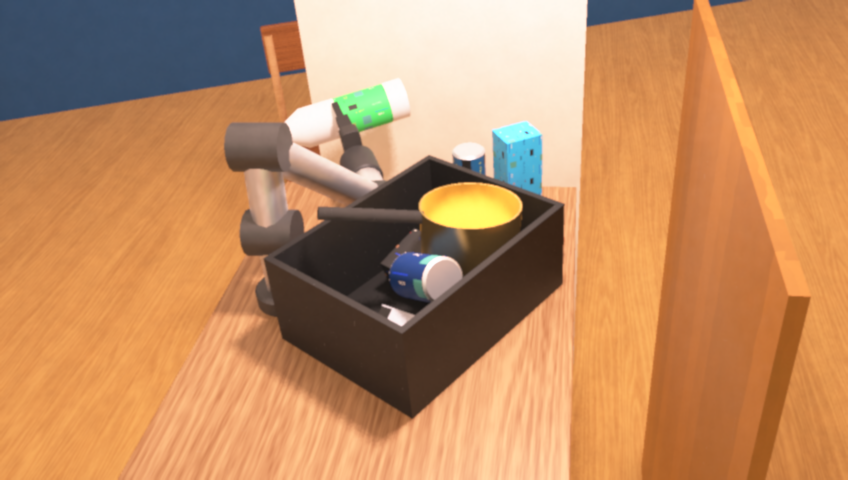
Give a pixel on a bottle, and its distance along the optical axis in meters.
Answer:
(357, 109), 1.767 meters

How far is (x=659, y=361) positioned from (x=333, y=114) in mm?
910

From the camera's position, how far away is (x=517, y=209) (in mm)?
1368

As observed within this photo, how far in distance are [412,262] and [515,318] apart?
0.692 ft

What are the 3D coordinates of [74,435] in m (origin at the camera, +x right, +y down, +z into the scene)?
(-1.046, 0.585, 2.444)

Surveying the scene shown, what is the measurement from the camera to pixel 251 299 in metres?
1.485

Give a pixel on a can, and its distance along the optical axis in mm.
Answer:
(423, 275), 1235 mm

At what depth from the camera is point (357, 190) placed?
148.5 centimetres

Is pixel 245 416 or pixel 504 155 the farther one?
pixel 504 155

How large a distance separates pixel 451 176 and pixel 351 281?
0.265 m

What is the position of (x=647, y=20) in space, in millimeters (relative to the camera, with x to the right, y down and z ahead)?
(1319, -1295, 4819)

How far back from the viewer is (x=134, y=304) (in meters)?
2.948

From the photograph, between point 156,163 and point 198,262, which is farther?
point 156,163

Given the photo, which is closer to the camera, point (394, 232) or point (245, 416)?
point (245, 416)

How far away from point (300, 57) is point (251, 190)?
160.8cm

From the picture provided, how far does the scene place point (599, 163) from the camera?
11.517ft

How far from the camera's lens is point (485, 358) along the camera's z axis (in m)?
1.312

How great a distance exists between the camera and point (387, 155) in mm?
2068

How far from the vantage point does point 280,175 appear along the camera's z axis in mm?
1334
